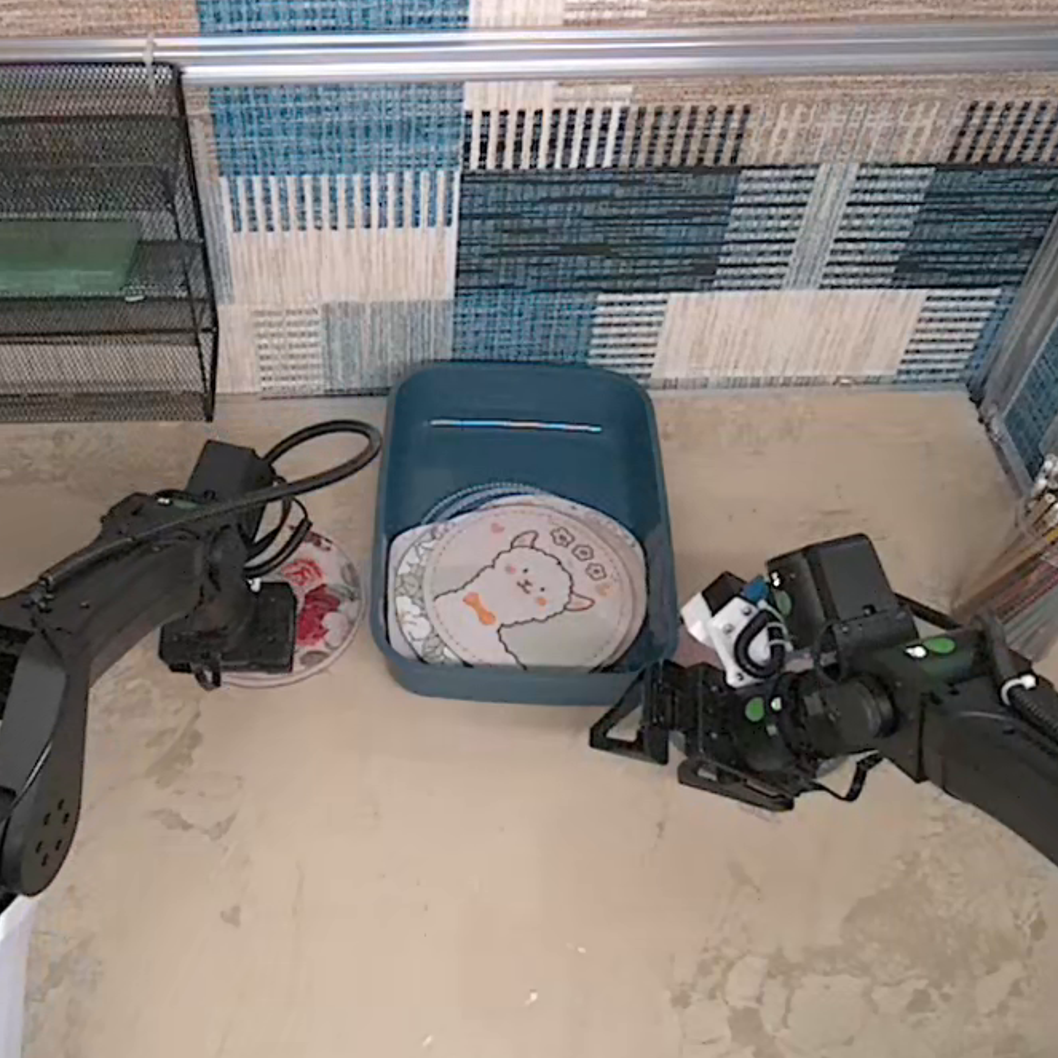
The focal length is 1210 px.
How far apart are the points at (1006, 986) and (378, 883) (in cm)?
45.5
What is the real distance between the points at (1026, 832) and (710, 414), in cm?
70.5
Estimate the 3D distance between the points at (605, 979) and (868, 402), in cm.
68.7
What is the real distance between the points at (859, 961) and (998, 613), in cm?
31.9
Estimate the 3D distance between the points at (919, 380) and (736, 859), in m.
0.61
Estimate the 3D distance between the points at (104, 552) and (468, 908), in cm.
41.7
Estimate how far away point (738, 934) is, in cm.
89.3
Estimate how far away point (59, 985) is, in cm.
87.4
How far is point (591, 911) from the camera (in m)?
0.90
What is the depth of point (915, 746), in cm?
62.6
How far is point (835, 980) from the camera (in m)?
0.87
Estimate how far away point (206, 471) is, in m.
0.86
